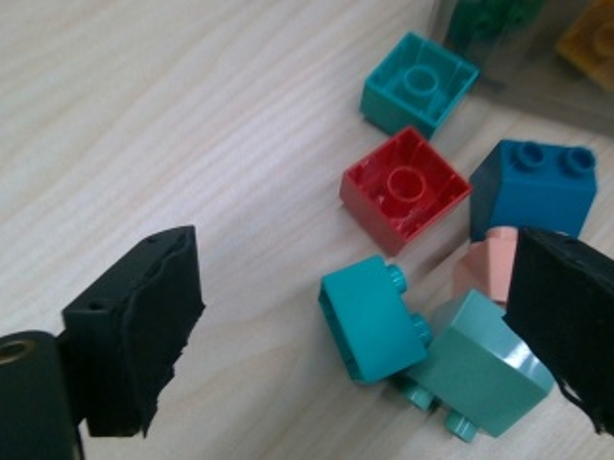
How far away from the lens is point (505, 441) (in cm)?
13.4

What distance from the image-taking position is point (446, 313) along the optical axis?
0.126m

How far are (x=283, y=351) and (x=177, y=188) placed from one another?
7.4 cm

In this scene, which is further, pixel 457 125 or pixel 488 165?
pixel 457 125

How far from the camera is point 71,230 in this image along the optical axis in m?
0.158

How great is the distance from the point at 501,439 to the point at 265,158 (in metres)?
0.131

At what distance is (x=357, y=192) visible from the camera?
0.459ft

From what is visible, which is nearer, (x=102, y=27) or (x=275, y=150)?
(x=275, y=150)

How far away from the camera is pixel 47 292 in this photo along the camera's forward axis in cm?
15.1

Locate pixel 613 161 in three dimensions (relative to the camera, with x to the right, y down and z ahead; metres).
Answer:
(0.127, -0.028, 0.167)

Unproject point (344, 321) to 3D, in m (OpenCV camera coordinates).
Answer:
(0.011, 0.026, 0.116)

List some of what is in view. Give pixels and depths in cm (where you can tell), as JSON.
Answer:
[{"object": "bin", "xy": [584, 58]}, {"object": "blocks", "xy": [403, 192], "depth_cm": 14.9}]

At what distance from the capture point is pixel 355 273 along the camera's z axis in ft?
0.397

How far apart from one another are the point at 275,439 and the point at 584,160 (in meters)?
0.137

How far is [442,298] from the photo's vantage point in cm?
14.9

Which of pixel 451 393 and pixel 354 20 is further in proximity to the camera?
pixel 354 20

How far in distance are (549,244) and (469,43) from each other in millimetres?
111

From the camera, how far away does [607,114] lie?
0.548ft
